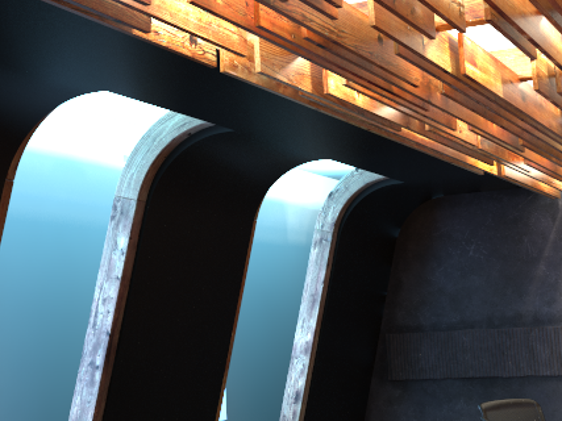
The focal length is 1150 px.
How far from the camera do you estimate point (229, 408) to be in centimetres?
1086

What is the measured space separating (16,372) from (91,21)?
4016 mm

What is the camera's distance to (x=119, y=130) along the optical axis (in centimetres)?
949

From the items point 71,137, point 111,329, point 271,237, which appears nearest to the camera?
point 111,329

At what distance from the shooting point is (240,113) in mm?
6734

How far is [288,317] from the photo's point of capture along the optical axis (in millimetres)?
12232

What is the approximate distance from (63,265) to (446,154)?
2.94 m

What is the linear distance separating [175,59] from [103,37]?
0.53m

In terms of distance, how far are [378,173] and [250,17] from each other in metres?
5.23

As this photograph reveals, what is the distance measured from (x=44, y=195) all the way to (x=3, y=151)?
2465mm

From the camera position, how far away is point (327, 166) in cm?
1271

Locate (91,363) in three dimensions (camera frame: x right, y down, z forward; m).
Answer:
(-1.20, 0.96, 7.45)

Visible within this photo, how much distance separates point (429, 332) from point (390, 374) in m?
0.59

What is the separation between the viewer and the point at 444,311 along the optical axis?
11623 mm

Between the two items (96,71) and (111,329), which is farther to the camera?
(111,329)

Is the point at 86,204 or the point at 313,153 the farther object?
the point at 86,204

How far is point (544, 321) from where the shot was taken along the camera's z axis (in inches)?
441

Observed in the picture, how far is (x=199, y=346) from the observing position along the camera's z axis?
8456mm

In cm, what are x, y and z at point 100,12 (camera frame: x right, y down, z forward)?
(-65, -71, 409)

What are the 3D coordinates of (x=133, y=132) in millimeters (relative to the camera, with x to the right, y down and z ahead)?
(-1244, -662, 9703)

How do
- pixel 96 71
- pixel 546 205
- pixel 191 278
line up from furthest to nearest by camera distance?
pixel 546 205 > pixel 191 278 > pixel 96 71

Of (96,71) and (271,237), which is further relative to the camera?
(271,237)

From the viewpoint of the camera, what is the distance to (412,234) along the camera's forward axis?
38.8ft
